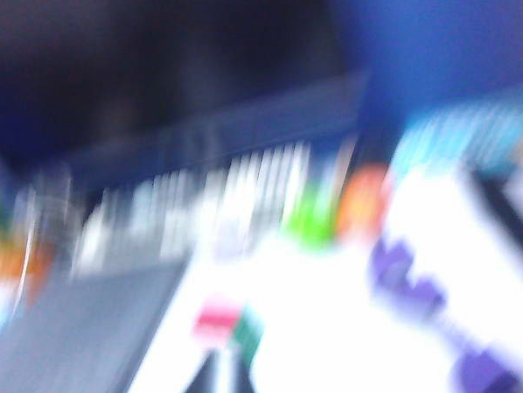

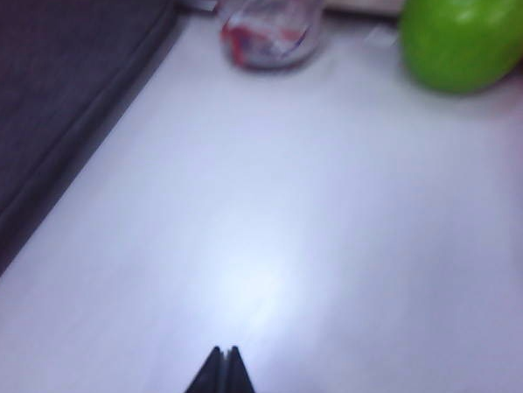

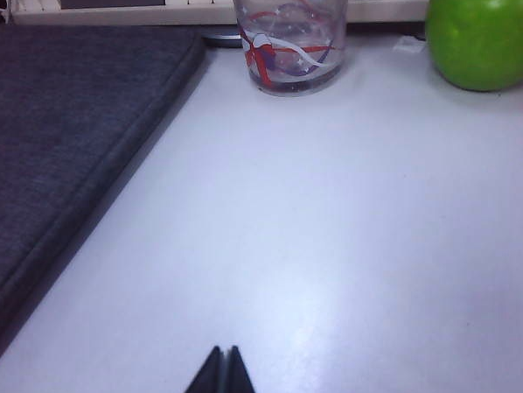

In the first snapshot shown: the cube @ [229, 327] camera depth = 40.7 cm
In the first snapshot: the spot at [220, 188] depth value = 73.0 cm
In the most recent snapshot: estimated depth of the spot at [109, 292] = 19.6 cm
